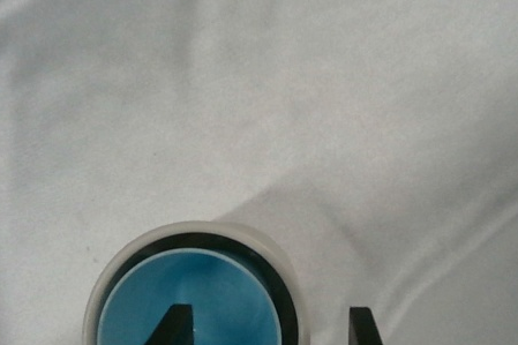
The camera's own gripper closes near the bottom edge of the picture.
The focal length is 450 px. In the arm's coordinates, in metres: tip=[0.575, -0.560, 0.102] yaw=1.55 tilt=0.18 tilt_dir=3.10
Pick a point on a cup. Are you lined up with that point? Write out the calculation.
Cup: pixel (223, 269)
Where the gripper would land: (272, 327)
Gap right in the picture ≈ -0.021 m
Gap up in the picture ≈ 0.023 m
Picture right, in the arm's axes = (cos(yaw), sin(yaw)) = (cos(1.55), sin(1.55)) = (0.021, 1.000)
Picture up, in the arm's axes = (-sin(yaw), cos(yaw)) = (-1.000, 0.021)
Move = gap right · picture right + gap up · picture up = -0.021 · (0.021, 1.000) + 0.023 · (-1.000, 0.021) = (-0.023, -0.021) m
Target = tip + move = (0.575, -0.560) + (-0.023, -0.021) = (0.552, -0.581) m
Length of the move = √((-0.023)² + (-0.021)²) = 0.031 m
Lined up (within 0.02 m)? 0.031 ≥ 0.02, so no
